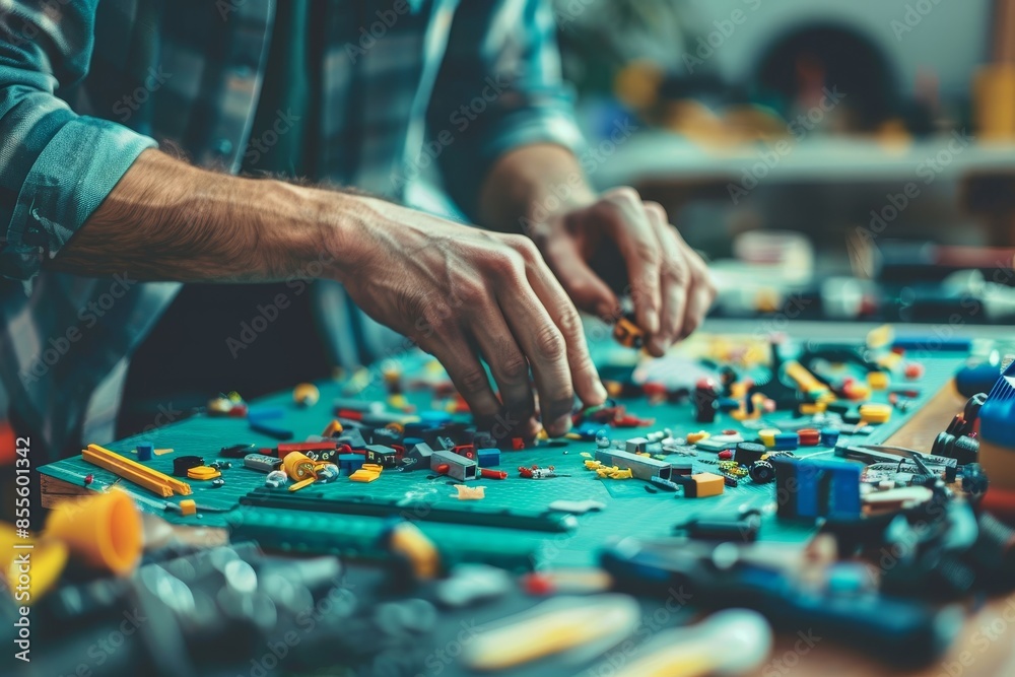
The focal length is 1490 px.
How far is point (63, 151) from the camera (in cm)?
81.8
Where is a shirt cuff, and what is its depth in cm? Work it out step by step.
Position in the image: (508, 141)
Endpoints: (447, 184), (570, 111)
Span in the image = √((570 - 447)² + (184 - 111)²) = 143 px
Physical span ≈ 12.8 cm
Distance from the camera = focal length × physical span / span in the image = 1490 × 12.8 / 143 = 133.4 cm
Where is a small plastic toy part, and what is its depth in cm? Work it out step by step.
Position in the image: (134, 472)
Endpoints: (81, 450), (188, 493)
Span in the image = √((188 - 81)² + (493 - 450)²) = 115 px
Physical span ≈ 6.1 cm
Distance from the camera = focal length × physical span / span in the image = 1490 × 6.1 / 115 = 79.0 cm
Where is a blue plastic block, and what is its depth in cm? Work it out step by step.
Position in the image: (827, 489)
Endpoints: (776, 471), (859, 497)
Span in the image = √((859 - 776)² + (497 - 471)²) = 87 px
Physical span ≈ 4.0 cm
Distance from the camera = focal length × physical span / span in the image = 1490 × 4.0 / 87 = 68.5 cm
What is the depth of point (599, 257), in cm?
110.0
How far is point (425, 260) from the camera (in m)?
0.837
